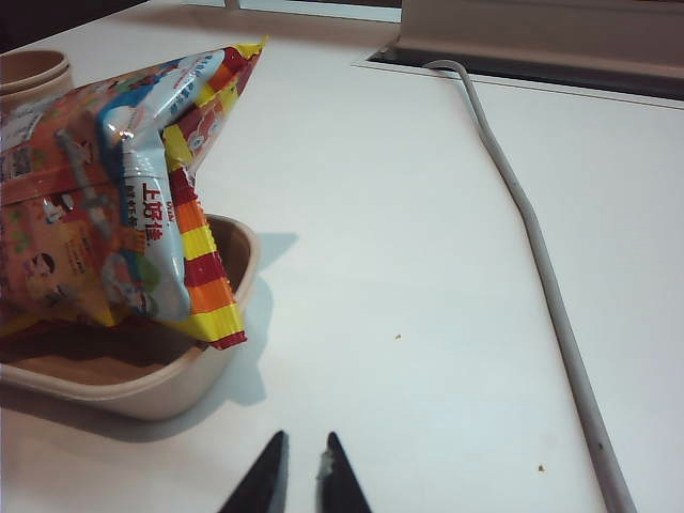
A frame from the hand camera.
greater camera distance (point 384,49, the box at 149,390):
point 384,49
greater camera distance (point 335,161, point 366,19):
point 366,19
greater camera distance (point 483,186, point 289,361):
point 483,186
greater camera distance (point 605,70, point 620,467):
point 605,70
